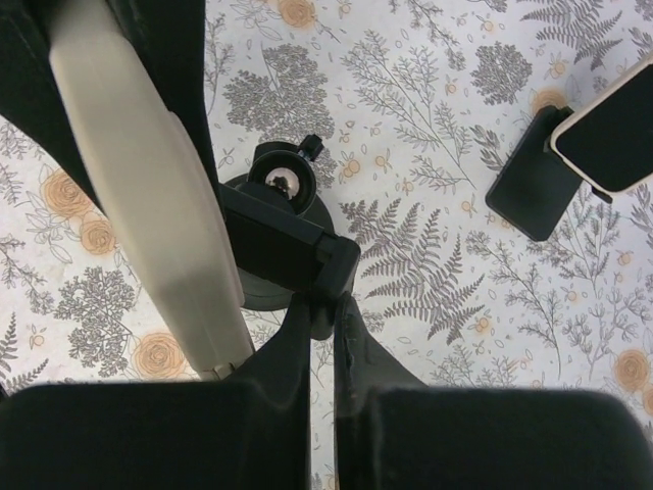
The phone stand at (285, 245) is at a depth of 14.4 cm.
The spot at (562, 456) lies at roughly 3.1 cm from the camera.
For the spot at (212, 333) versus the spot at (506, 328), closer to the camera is the spot at (212, 333).
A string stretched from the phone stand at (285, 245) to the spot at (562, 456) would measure 11.8 cm.
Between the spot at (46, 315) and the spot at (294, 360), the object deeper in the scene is the spot at (46, 315).
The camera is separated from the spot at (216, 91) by 36.6 cm.
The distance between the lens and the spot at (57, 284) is 34.0 cm.
